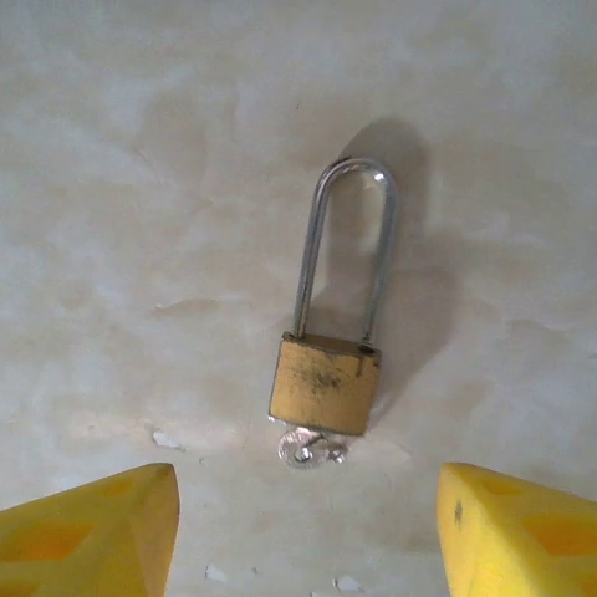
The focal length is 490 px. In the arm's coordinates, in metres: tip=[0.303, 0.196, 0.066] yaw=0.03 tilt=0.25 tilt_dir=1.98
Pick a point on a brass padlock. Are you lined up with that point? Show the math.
Brass padlock: at (326, 376)
Spot straight below the gripper: (321, 387)
Offset right in the picture ≈ 0.001 m
Offset up in the picture ≈ 0.003 m
Picture right, in the arm's axes = (cos(yaw), sin(yaw)) = (cos(0.03), sin(0.03)) = (1.000, 0.030)
Picture up, in the arm's axes = (-sin(yaw), cos(yaw)) = (-0.030, 1.000)
Move = offset right × picture right + offset up × picture up = 0.001 × (1.000, 0.030) + 0.003 × (-0.030, 1.000) = (0.001, 0.003) m
Goal = tip + move = (0.303, 0.196) + (0.001, 0.003) = (0.304, 0.199) m
Length of the move = √(0.001² + 0.003²) = 0.003 m
Lined up (within 0.02 m)? 0.003 < 0.02, so yes
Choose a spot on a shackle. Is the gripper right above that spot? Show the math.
Shackle: at (343, 167)
Spot straight below the gripper: (321, 387)
Offset right in the picture ≈ 0.006 m
Offset up in the picture ≈ 0.062 m
Picture right, in the arm's axes = (cos(yaw), sin(yaw)) = (cos(0.03), sin(0.03)) = (1.000, 0.030)
Picture up, in the arm's axes = (-sin(yaw), cos(yaw)) = (-0.030, 1.000)
Move = offset right × picture right + offset up × picture up = 0.006 × (1.000, 0.030) + 0.062 × (-0.030, 1.000) = (0.004, 0.062) m
Goal = tip + move = (0.303, 0.196) + (0.004, 0.062) = (0.307, 0.258) m
Length of the move = √(0.004² + 0.062²) = 0.062 m
Lined up (within 0.02 m)? 0.062 ≥ 0.02, so no
